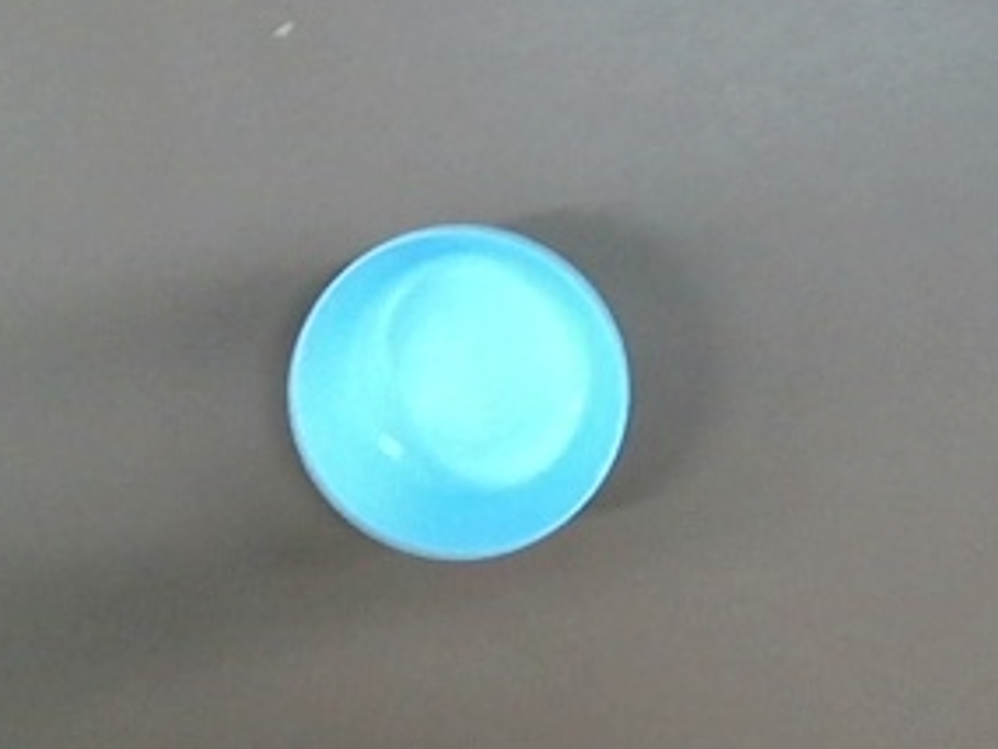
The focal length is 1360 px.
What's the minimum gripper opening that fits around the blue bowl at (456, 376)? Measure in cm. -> 12.6
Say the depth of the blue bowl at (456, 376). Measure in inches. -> 20.7
